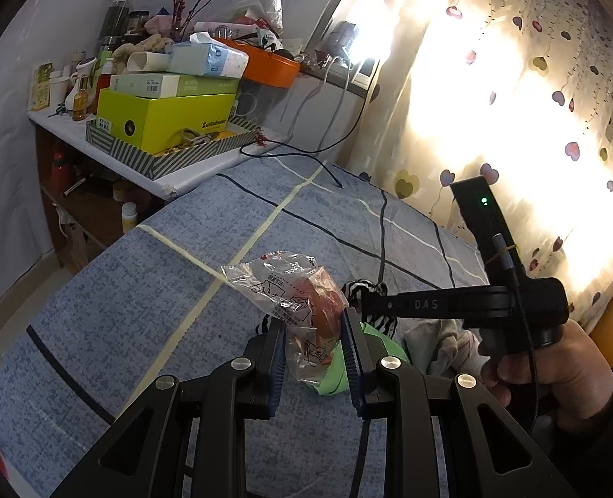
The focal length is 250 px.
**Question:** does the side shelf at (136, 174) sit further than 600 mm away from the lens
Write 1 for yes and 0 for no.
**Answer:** 0

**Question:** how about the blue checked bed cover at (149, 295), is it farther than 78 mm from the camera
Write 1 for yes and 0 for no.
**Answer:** 1

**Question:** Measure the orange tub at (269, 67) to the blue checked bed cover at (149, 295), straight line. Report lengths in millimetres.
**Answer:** 515 mm.

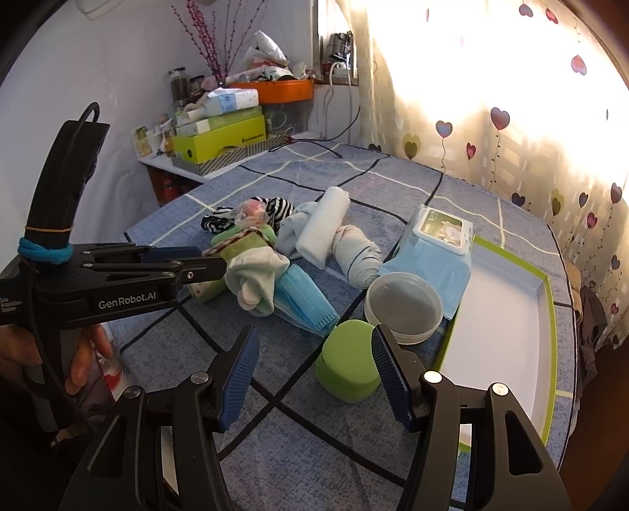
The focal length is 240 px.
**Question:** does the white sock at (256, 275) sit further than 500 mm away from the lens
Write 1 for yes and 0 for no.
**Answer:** 0

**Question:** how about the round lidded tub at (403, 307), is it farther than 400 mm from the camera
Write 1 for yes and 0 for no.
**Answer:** 0

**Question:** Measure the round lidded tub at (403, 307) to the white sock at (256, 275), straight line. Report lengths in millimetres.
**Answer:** 136 mm.

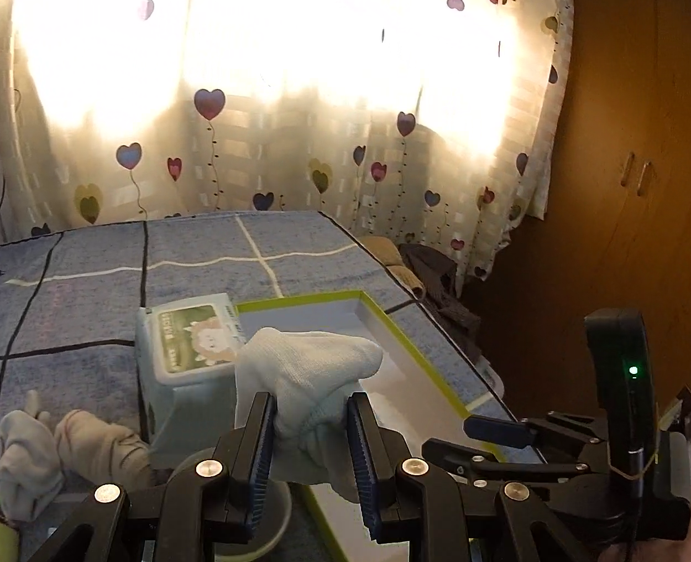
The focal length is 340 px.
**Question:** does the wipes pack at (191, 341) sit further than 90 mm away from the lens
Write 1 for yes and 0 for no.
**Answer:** 1

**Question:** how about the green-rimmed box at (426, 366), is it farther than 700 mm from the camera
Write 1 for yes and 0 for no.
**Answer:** 0

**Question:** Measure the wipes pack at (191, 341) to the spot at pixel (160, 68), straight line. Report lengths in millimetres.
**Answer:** 537 mm.

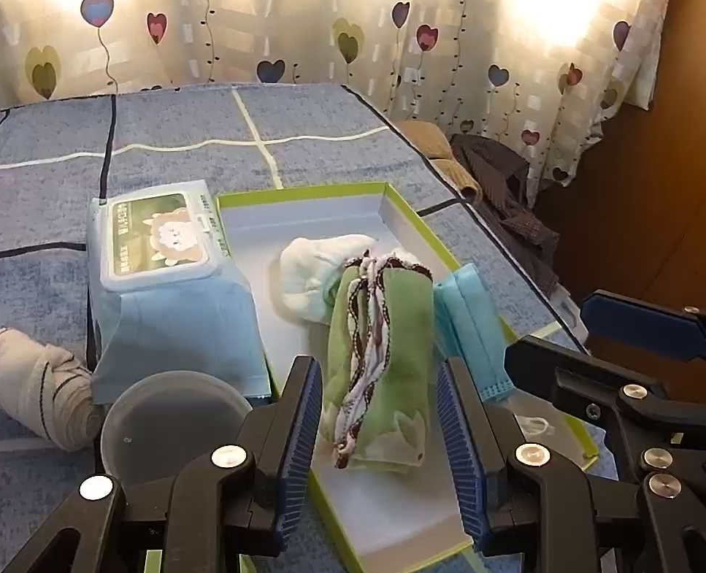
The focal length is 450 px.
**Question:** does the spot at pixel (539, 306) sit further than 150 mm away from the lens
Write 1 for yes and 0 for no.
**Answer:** 1

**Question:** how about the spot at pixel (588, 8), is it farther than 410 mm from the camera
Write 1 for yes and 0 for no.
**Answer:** 1

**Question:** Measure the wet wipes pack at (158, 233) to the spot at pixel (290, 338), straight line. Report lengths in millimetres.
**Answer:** 106 mm.

